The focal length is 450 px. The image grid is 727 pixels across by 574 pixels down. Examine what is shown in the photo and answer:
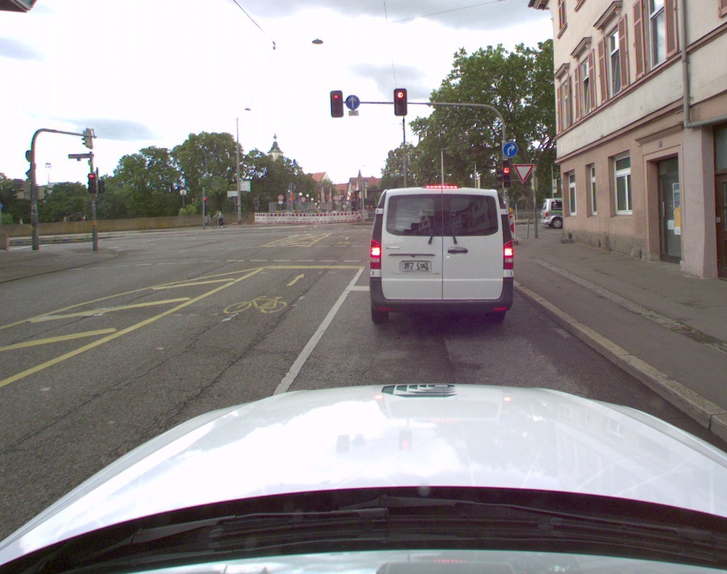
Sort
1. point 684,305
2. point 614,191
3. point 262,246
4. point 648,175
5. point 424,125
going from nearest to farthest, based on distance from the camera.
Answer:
point 684,305 < point 648,175 < point 614,191 < point 262,246 < point 424,125

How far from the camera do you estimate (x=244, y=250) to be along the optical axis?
17.3 metres

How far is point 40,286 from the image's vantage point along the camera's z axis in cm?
1129

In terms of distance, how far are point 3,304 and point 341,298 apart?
6.03 meters

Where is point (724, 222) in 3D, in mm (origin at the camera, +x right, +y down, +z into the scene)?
(7064, -1199, 7969)

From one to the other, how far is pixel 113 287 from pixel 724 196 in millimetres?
12570

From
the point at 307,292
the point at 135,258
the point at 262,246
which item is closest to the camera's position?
the point at 307,292

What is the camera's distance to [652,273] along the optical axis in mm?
9083

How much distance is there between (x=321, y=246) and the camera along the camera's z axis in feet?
59.5

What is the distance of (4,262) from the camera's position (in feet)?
54.5

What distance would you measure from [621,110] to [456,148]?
1265 inches

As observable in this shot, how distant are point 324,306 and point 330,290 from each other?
1.40 m

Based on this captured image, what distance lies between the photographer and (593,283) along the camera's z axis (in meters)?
8.50

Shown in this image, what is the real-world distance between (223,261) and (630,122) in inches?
482

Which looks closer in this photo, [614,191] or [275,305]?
[275,305]

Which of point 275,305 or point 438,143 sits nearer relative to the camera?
point 275,305

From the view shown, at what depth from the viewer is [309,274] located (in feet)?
36.6

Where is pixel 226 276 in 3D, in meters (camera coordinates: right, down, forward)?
(-3.14, -0.32, 11.06)

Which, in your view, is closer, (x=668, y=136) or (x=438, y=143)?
(x=668, y=136)

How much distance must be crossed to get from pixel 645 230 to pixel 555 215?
1556cm

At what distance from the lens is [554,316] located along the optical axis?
626 cm

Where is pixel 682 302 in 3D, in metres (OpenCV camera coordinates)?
(5.02, 0.25, 6.67)

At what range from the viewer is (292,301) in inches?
319
